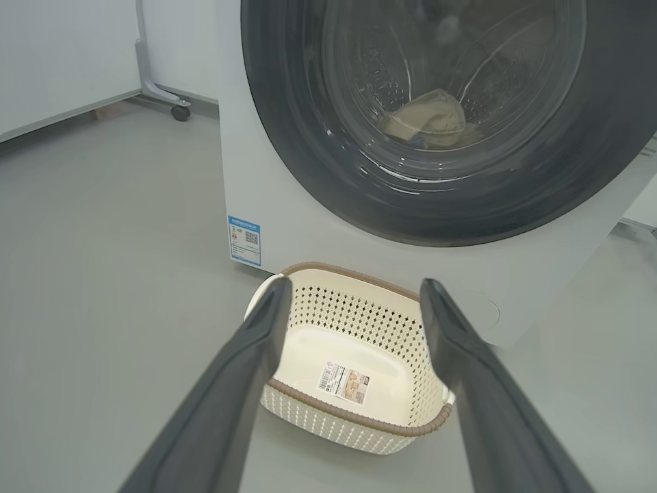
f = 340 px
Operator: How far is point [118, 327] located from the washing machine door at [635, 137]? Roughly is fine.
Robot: A straight line from point [118, 327] to the washing machine door at [635, 137] would be 808 mm long.
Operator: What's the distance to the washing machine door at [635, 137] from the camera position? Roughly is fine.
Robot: The estimated depth of the washing machine door at [635, 137] from the camera is 332 mm.
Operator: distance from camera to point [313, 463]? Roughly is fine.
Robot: Seen from the camera, point [313, 463] lies at a depth of 468 mm.
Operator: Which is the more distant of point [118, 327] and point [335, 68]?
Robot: Comparing point [118, 327] with point [335, 68], the object at greater depth is point [118, 327].
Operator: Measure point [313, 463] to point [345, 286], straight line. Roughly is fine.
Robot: Measured in 3D, the distance from point [313, 463] to point [345, 286] is 280 mm.
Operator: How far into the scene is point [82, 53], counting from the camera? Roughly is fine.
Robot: The estimated depth of point [82, 53] from the camera is 1034 mm.
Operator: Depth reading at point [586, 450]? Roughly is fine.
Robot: The range from the camera to point [586, 450] is 515 mm.
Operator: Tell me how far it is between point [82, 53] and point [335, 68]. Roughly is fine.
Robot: Measured point to point, point [82, 53] and point [335, 68] are 996 mm apart.
